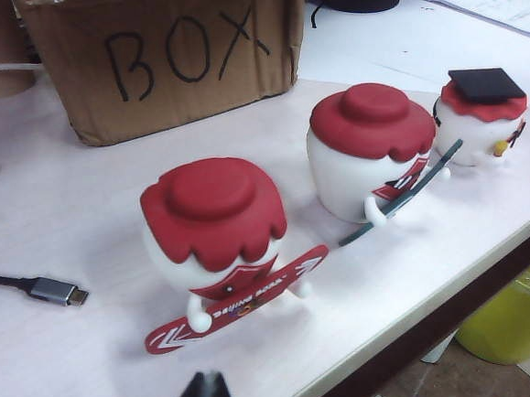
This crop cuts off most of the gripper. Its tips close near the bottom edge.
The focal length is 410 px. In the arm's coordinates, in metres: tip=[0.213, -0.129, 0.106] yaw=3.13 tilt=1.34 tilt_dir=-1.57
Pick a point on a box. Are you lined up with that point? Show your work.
Box: pixel (138, 68)
Going straight down, the gripper lands: below the picture
Error right in the picture: about -0.073 m
Error up in the picture: about 0.241 m
Picture right, in the arm's axes = (cos(yaw), sin(yaw)) = (cos(3.13), sin(3.13)) = (-1.000, 0.012)
Picture up, in the arm's axes = (-sin(yaw), cos(yaw)) = (-0.012, -1.000)
Move = error right * picture right + error up * picture up = -0.073 * (-1.000, 0.012) + 0.241 * (-0.012, -1.000) = (0.070, -0.242) m
New position = tip + move = (0.213, -0.129) + (0.070, -0.242) = (0.283, -0.371) m
Length of the move = sqrt(0.070^2 + (-0.242)^2) = 0.252 m
Lined up (within 0.02 m)? 0.252 >= 0.02, so no
